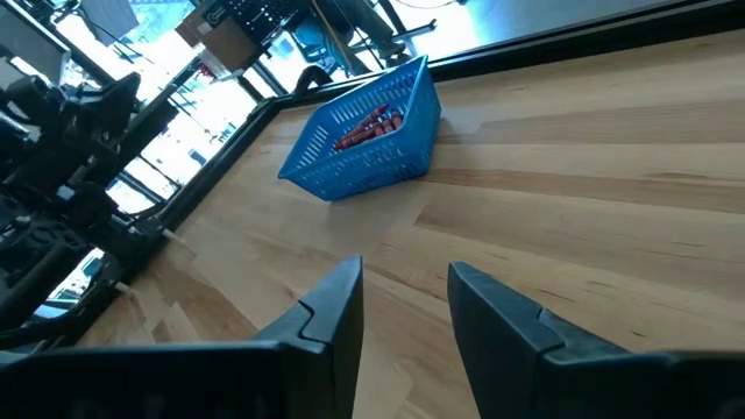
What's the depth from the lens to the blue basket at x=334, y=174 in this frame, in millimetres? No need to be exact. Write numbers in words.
Three hundred fifty millimetres

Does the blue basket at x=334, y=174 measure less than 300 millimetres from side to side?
Yes

